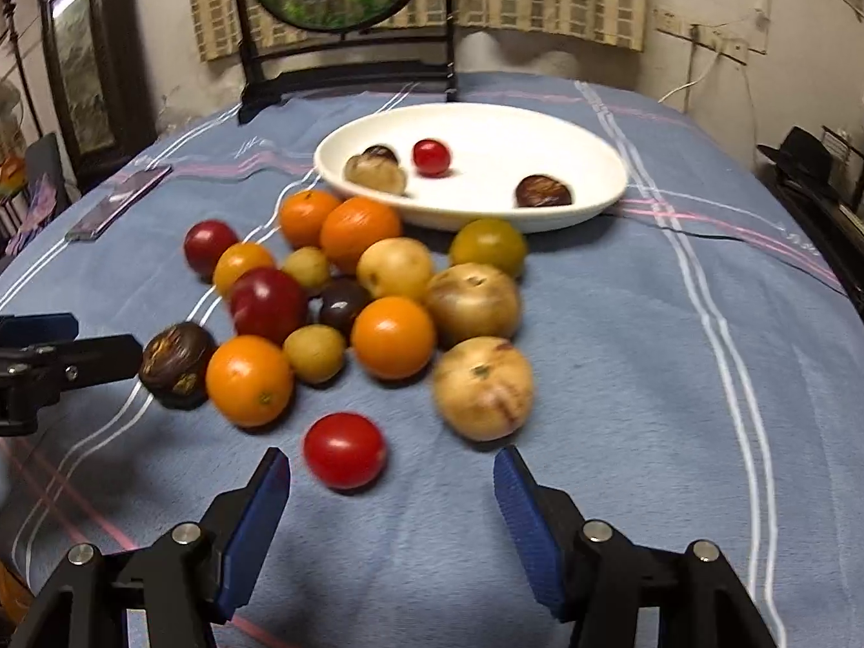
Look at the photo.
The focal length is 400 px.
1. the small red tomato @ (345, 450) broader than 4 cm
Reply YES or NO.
NO
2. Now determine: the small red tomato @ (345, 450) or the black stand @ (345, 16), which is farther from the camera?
The black stand
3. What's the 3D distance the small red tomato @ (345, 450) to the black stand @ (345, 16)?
64.5 cm
